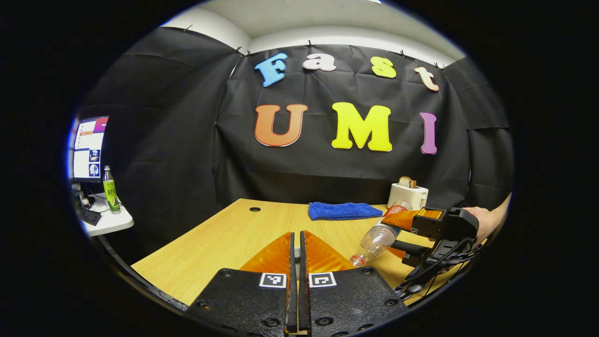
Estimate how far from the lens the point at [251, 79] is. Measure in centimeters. 86.0 cm or so.
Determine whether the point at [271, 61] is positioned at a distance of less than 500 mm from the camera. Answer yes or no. no
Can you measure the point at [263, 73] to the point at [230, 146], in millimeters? Estimated: 676 mm.
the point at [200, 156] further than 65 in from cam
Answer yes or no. no
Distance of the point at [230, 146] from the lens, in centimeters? It's roughly 85.5 cm from the lens.
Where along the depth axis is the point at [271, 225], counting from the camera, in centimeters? The depth is 52.7 cm.
